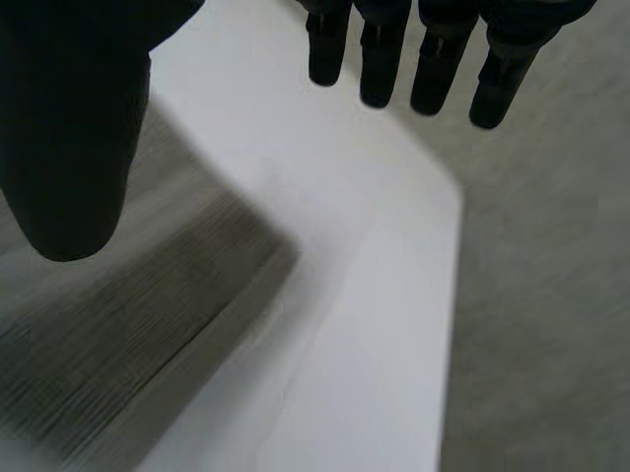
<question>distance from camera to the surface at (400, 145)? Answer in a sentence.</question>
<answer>Relative to the camera, the surface at (400, 145) sits at a depth of 640 millimeters.</answer>
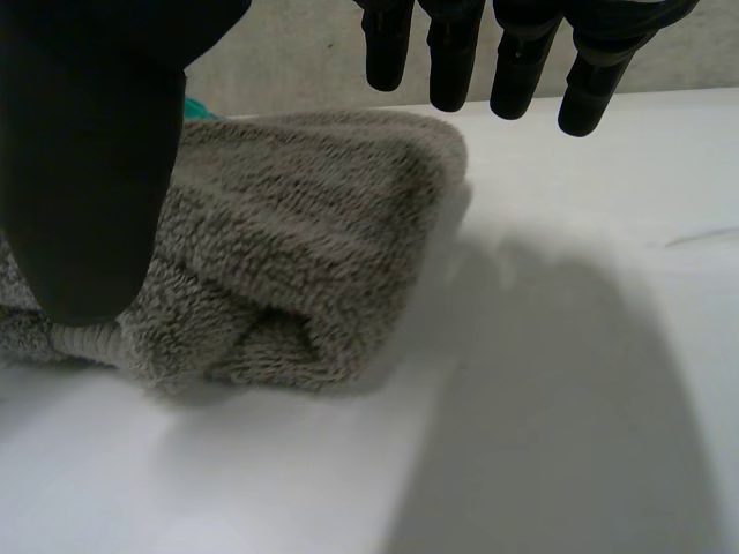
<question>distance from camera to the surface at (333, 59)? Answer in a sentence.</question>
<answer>Relative to the camera, the surface at (333, 59) sits at a depth of 748 millimeters.</answer>
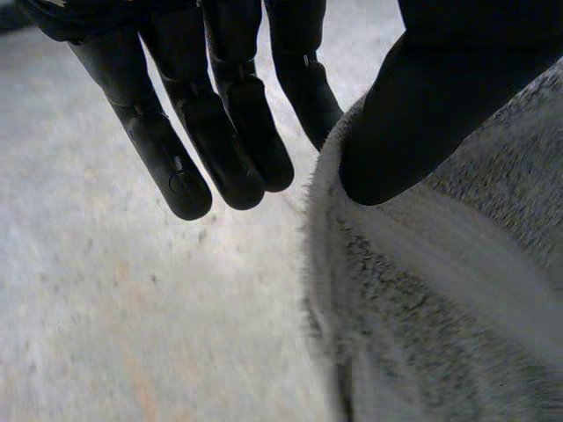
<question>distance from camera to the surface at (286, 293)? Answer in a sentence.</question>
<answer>Relative to the camera, the surface at (286, 293) sits at a depth of 529 millimeters.</answer>
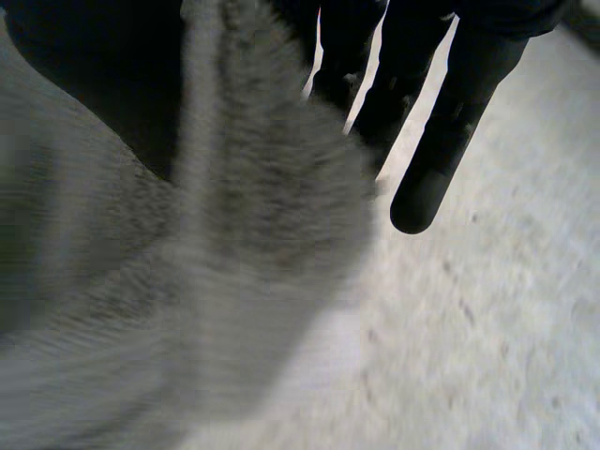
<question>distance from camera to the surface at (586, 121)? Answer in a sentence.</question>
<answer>Relative to the camera, the surface at (586, 121) sits at a depth of 903 millimeters.</answer>
